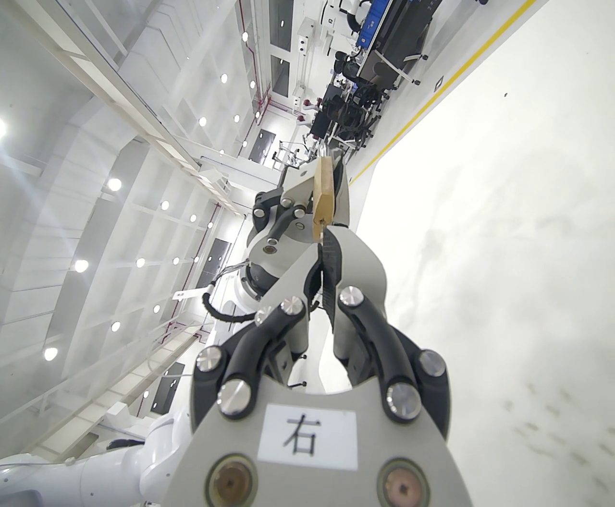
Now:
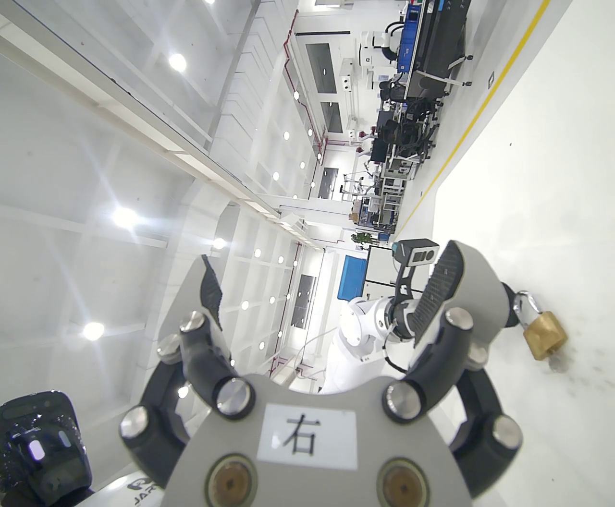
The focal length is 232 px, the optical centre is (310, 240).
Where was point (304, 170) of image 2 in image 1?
[238, 125]
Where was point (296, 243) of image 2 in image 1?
[215, 204]
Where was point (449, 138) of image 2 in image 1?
[386, 132]
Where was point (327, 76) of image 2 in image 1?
[284, 29]
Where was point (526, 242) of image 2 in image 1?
[519, 228]
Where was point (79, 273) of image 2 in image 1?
out of view
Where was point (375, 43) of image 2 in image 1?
[341, 5]
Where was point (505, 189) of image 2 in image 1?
[486, 154]
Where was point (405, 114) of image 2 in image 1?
[352, 96]
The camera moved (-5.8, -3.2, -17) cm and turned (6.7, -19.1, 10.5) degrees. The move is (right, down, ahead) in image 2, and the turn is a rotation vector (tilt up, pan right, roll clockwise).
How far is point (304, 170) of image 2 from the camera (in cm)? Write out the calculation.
In image 1: (238, 125)
Lens distortion: small
Without the rotation = (238, 125) rotated by (-6.7, 19.1, -10.5) degrees = (303, 169)
Parallax in x = 303 - 304 = -1 px, too small to triangulate
Depth ≈ 646.7 cm
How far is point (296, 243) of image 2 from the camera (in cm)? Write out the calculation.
In image 1: (215, 204)
Lens distortion: small
Without the rotation = (215, 204) rotated by (-6.7, 19.1, -10.5) degrees = (295, 243)
Parallax in x = 295 - 296 = -1 px, too small to triangulate
Depth ≈ 676.0 cm
